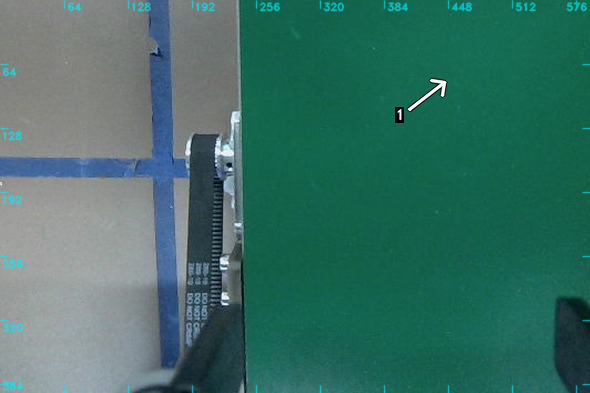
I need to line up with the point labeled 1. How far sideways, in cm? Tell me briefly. About 2.0 cm to the right, I think.
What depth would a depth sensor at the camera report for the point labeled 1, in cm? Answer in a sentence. I'd say 19.0 cm.
